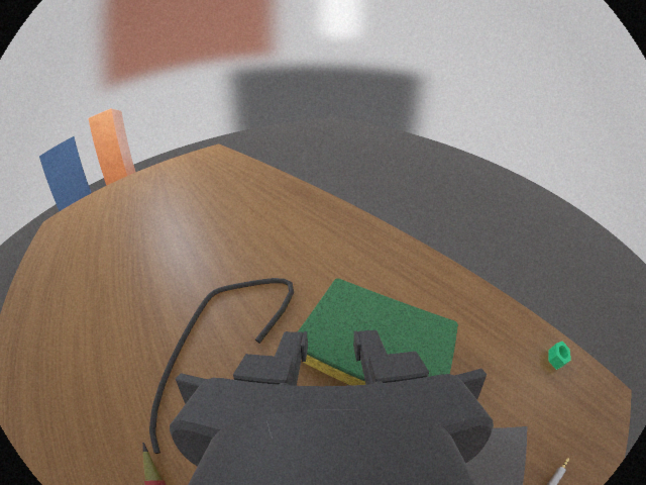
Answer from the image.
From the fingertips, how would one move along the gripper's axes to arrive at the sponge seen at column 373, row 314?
Right: 1.3 in, up: 0.1 in and forward: 1.4 in
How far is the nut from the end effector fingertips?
About 9.2 in
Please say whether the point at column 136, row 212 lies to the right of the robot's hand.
No
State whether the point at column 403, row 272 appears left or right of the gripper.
Right
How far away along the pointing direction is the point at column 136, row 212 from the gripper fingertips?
About 8.3 in
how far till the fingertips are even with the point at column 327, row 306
About 1.6 in
